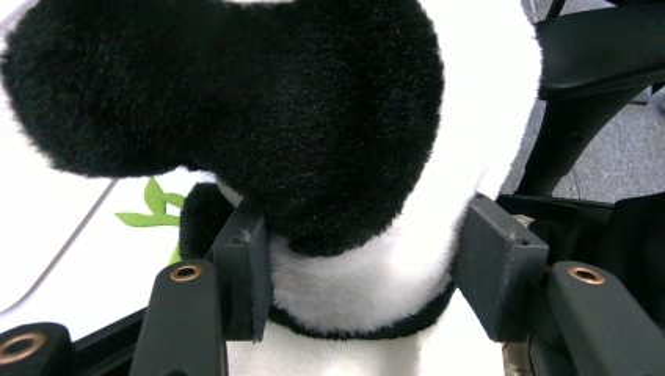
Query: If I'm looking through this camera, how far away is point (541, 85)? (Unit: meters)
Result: 0.307 meters
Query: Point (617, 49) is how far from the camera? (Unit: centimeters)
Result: 31.7 centimeters
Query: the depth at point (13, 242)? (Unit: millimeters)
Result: 232 millimeters
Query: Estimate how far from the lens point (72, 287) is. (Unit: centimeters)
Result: 26.2 centimeters
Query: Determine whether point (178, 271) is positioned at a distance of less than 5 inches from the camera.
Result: Yes
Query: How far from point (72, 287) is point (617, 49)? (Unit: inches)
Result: 20.3 inches
